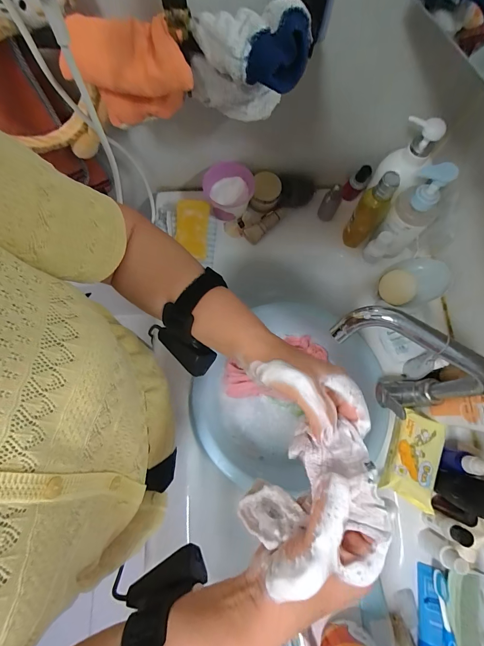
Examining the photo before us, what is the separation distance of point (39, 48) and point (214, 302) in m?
0.321

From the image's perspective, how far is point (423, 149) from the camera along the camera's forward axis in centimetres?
45.5

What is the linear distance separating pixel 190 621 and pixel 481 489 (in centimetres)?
39.4

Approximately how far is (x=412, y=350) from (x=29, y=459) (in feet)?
1.793

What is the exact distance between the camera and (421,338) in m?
0.330

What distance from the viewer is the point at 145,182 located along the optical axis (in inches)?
21.87

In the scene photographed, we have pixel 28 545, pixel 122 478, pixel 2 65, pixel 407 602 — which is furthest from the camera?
pixel 407 602

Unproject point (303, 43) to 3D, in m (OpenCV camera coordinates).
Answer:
(0.055, -0.249, 0.279)

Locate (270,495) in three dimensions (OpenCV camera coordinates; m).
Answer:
(0.026, 0.157, 0.288)

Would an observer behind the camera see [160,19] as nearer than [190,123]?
Yes

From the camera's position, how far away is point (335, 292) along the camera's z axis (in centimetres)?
63.0

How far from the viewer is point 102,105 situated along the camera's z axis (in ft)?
1.221

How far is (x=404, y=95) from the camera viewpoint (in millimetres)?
432

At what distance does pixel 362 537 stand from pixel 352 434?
73mm

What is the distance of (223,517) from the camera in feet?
1.713

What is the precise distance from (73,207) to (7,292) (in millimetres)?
94

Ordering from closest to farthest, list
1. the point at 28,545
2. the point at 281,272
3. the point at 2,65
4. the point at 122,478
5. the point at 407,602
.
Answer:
the point at 28,545, the point at 122,478, the point at 2,65, the point at 407,602, the point at 281,272

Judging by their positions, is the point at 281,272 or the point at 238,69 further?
the point at 281,272

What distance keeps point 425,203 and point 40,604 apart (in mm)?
595

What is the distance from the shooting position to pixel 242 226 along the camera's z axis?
596mm

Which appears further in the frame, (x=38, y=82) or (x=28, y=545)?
(x=38, y=82)

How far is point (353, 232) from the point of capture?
0.557 meters

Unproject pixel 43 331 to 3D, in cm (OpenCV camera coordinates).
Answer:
(-13.5, 0.6, 21.6)
